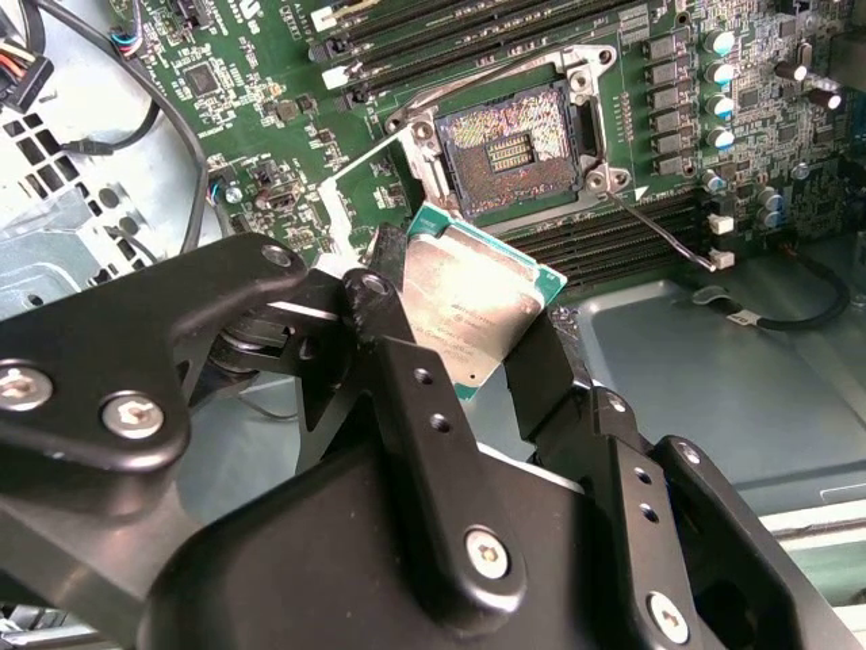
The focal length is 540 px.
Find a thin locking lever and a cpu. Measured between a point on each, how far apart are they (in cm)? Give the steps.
Thin locking lever: pixel (675, 243), depth: about 27.2 cm
Cpu: pixel (467, 305), depth: about 14.5 cm
Offset across the image: about 12.1 cm
Depth offset = 27.2 - 14.5 = 12.7 cm
Total distance = sqrt(offset across the image^2 + depth offset^2) = sqrt(12.1^2 + 12.7^2) = 17.5 cm
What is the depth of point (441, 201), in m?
0.26
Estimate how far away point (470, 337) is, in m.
0.15
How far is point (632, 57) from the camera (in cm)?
22.5
